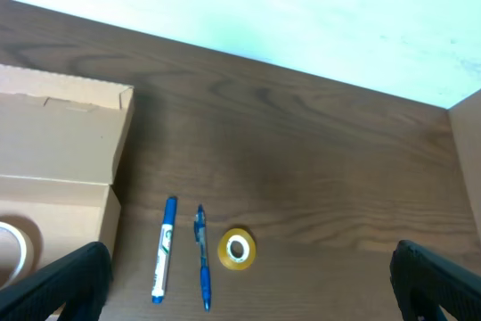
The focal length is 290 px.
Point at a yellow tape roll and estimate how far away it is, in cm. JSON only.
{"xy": [236, 262], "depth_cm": 41.3}
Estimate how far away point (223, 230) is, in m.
0.441
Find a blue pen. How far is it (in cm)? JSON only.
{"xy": [200, 217], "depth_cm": 43.8}
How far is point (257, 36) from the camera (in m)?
0.540
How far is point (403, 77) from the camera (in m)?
0.605
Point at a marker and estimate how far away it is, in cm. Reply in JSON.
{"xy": [165, 244], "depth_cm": 40.1}
